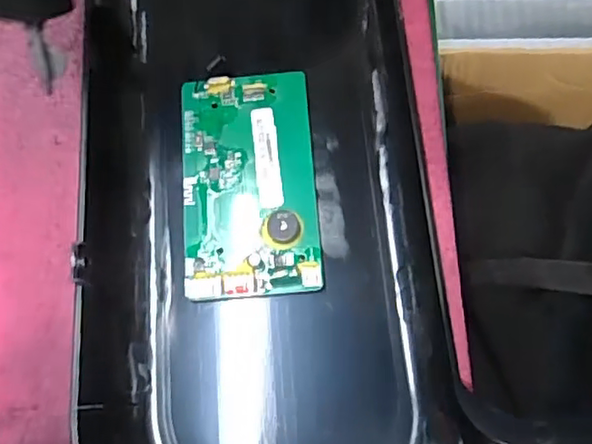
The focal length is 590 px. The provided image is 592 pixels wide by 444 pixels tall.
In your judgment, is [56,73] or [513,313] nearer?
[56,73]

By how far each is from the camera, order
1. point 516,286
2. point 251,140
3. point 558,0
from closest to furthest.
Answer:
1. point 251,140
2. point 516,286
3. point 558,0

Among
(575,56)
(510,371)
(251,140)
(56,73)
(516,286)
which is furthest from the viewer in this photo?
(575,56)

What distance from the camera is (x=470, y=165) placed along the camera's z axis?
0.53 metres

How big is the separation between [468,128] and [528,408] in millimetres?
265

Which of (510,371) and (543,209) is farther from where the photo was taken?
(543,209)

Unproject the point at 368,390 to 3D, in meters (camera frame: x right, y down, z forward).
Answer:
(0.031, 0.072, 0.254)

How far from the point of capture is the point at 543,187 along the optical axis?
497mm

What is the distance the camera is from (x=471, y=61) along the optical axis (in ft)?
1.84

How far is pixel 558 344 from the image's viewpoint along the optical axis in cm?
40.9

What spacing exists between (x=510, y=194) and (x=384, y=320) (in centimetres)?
29.2

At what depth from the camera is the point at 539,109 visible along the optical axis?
58.4 centimetres

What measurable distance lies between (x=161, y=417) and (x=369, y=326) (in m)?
0.10

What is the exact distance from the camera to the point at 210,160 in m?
0.28

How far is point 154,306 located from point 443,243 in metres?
0.13

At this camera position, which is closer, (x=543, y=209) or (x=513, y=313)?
(x=513, y=313)

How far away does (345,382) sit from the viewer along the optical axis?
0.839 ft

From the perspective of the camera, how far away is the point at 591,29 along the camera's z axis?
664 millimetres

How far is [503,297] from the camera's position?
0.45 m

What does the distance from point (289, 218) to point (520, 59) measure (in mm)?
395

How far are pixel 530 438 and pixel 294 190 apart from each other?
139 mm

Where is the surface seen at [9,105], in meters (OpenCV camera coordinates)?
(-0.146, -0.059, 0.302)

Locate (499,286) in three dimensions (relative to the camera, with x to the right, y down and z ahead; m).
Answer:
(0.157, 0.050, 0.459)
